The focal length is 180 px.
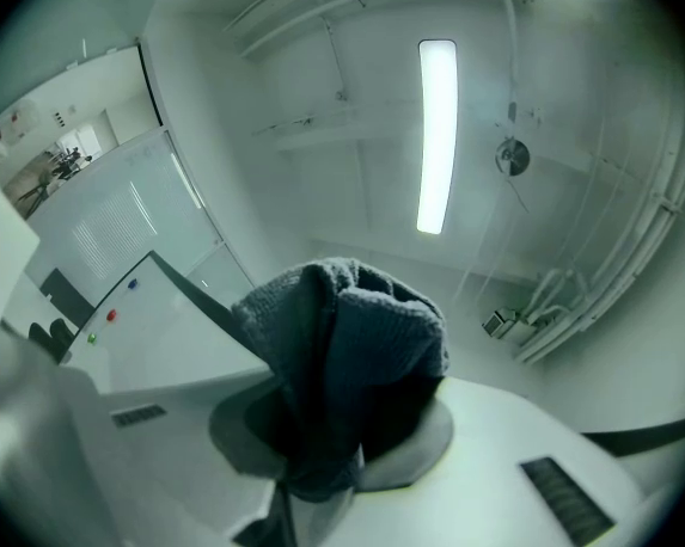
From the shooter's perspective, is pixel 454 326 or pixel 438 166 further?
pixel 454 326

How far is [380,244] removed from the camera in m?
2.562

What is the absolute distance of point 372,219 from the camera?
7.651 ft

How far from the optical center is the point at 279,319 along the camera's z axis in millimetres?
64

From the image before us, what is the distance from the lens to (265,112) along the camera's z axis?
162.8cm

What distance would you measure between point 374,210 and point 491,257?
157.2 centimetres

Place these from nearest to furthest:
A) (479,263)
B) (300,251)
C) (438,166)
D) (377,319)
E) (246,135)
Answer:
1. (377,319)
2. (438,166)
3. (246,135)
4. (479,263)
5. (300,251)

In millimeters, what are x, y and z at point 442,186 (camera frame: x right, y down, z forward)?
(616, -523, 969)

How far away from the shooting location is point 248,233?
2.018 m

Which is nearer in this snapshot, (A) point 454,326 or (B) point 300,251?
(A) point 454,326

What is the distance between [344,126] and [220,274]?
2145 mm

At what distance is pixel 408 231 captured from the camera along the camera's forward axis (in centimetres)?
221.4

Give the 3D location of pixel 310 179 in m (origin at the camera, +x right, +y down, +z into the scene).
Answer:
(-0.433, -1.289, 2.284)

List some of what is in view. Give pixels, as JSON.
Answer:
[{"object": "cloth", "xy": [332, 357]}]

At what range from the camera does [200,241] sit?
5.048 ft

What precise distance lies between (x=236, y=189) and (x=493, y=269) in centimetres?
319.8

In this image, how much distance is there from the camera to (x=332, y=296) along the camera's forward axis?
7.4 centimetres

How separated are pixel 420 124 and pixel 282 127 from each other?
1631 millimetres
